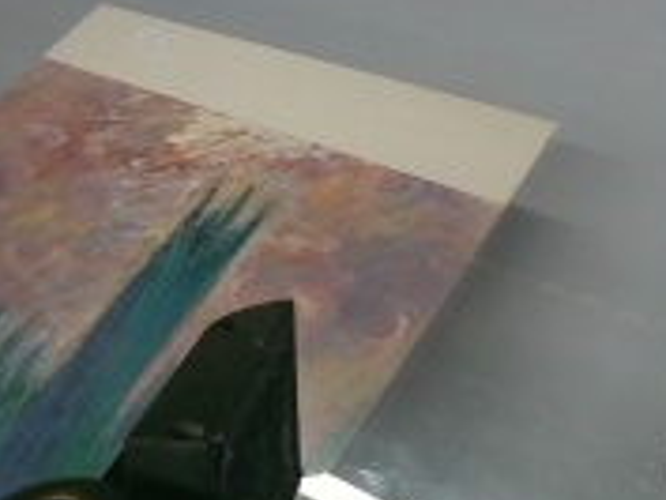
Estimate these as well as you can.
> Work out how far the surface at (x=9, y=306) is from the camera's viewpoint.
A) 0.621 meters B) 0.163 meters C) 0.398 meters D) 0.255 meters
B
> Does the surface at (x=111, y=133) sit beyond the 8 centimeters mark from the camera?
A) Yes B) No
A
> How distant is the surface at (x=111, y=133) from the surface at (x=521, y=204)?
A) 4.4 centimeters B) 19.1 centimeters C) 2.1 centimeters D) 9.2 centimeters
D
